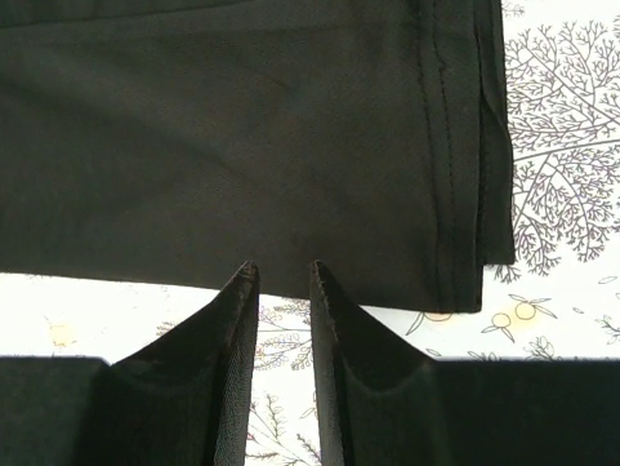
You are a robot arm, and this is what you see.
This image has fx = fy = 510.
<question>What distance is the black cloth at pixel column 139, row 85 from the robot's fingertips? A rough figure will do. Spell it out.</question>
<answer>ten centimetres</answer>
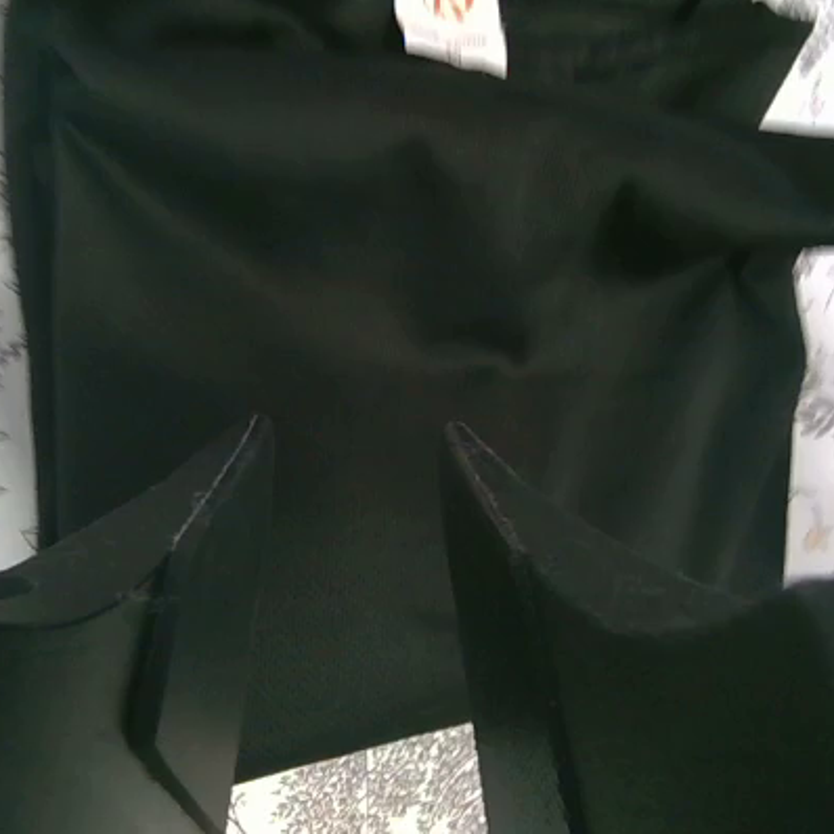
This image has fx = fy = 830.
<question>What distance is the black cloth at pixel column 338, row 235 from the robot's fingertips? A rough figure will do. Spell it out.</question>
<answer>five centimetres</answer>
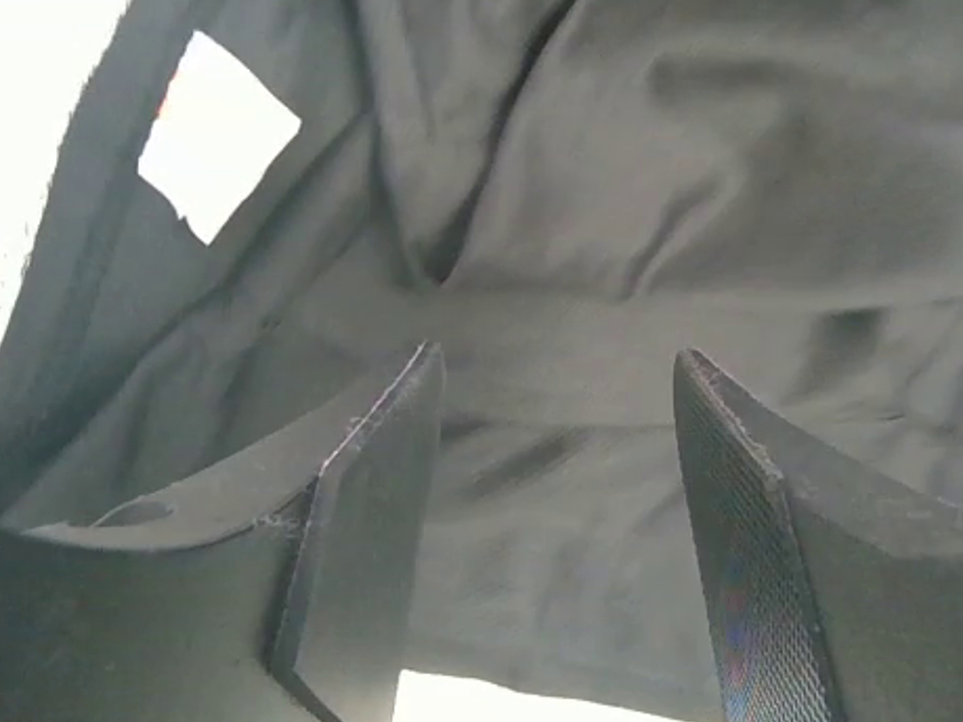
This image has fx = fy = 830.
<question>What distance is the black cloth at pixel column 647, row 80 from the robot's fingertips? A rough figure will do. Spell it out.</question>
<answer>seven centimetres</answer>
